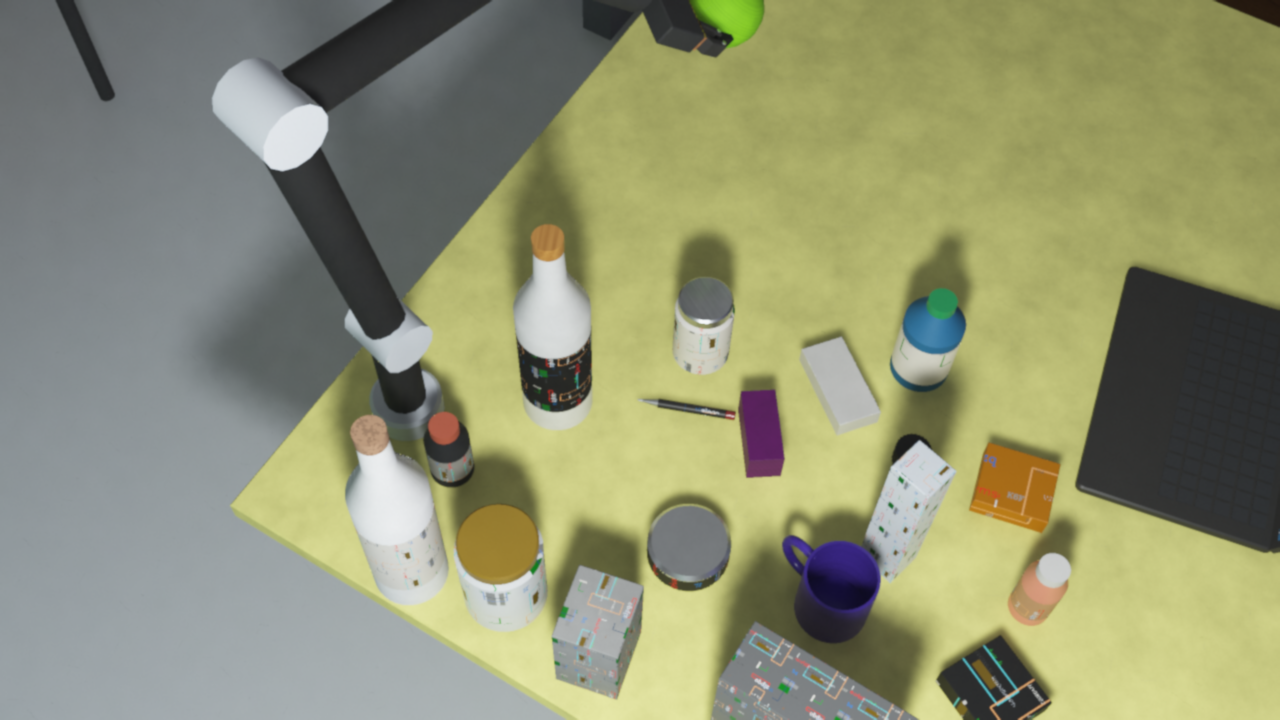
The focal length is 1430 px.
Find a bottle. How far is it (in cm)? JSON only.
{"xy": [553, 337], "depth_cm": 137.5}
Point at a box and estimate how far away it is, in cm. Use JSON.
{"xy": [1015, 487], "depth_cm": 148.1}
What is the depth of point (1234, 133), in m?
1.77
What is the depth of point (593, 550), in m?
1.47
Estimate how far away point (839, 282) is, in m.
1.64
